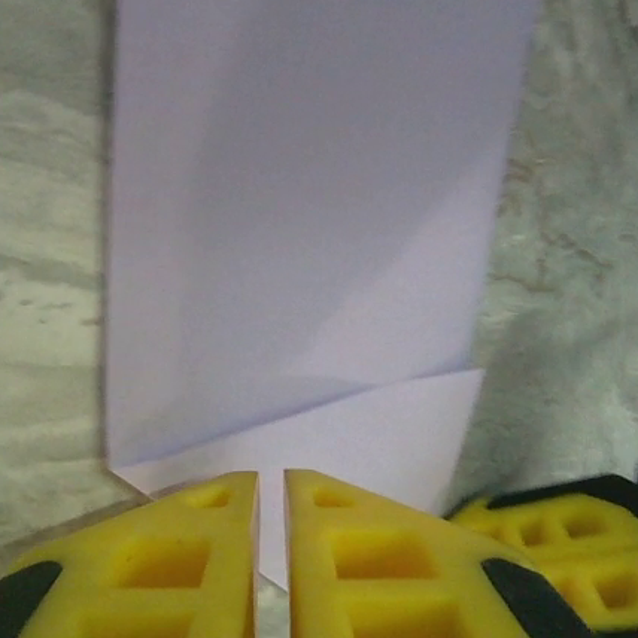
fingertips → the part-folded paper at (297, 193)	2 in
